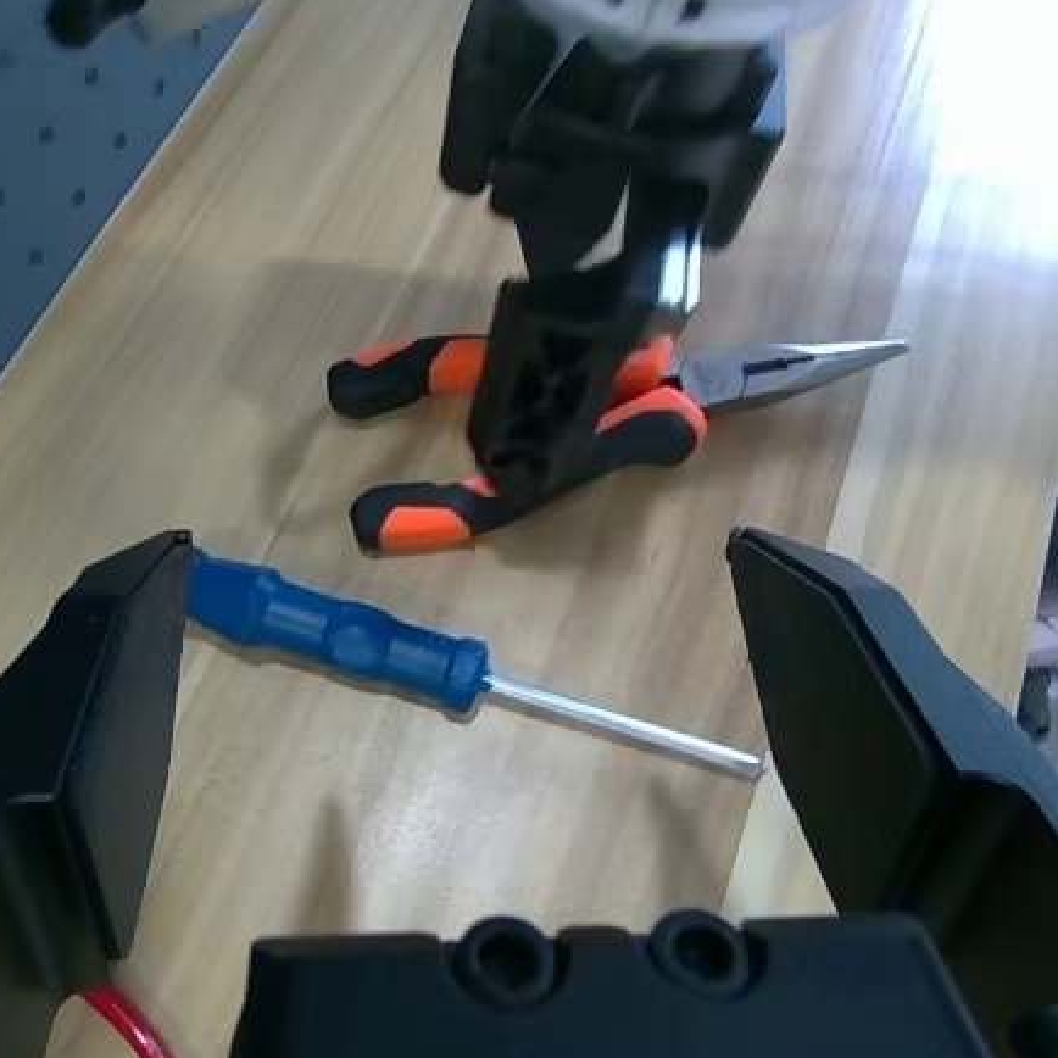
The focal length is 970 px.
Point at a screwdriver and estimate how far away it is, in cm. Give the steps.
Position in the image: (244, 603)
Edge pixels: (465, 712), (485, 647)
Apparent span = sqrt((485 - 465)^2 + (712 - 647)^2) = 68 px
Real span ≈ 1.7 cm
Distance from the camera = focal length * real span / apparent span = 970 * 1.7 / 68 = 24.2 cm
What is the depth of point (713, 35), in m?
0.156
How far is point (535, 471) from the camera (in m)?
0.225
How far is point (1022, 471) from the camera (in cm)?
25.6
